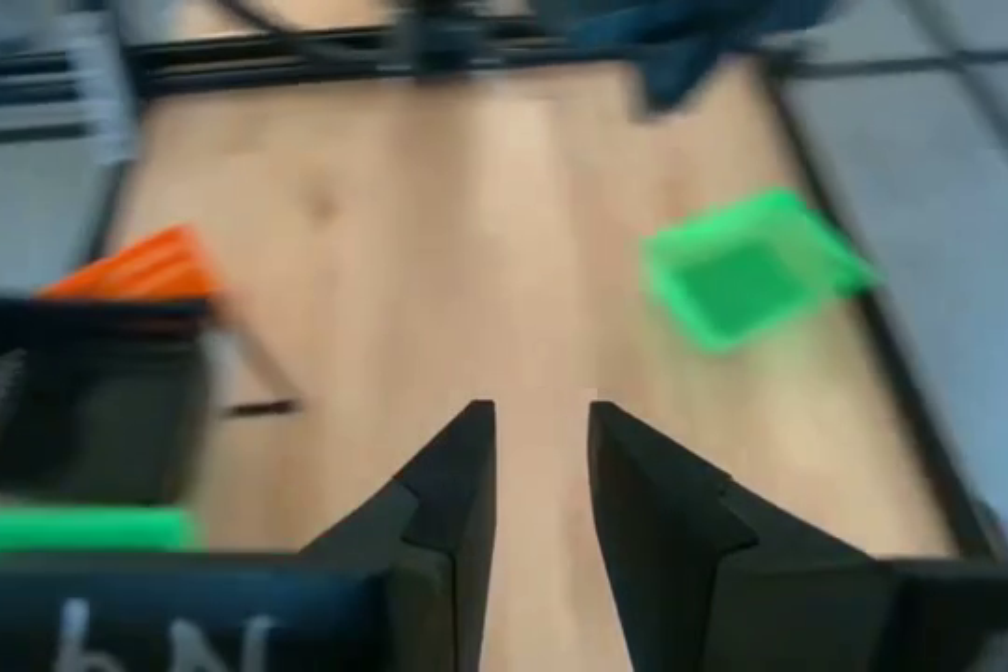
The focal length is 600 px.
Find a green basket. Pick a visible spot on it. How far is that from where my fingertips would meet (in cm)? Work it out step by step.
Where the fingertips would meet: pixel (535, 436), depth: about 10.9 cm
Green basket: pixel (745, 267), depth: about 57.4 cm
Ahead = object depth - fingertip depth = 57.4 - 10.9 = 46.5 cm
Right of the fingertips: about 24.8 cm
Down from the fingertips: about -8.3 cm
Distance = sqrt(ahead^2 + right^2 + down^2) = sqrt(46.5^2 + 24.8^2 + (-8.3)^2) = 53.3 cm
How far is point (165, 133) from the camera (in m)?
0.70
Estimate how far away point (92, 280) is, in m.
0.52
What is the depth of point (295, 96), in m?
0.72
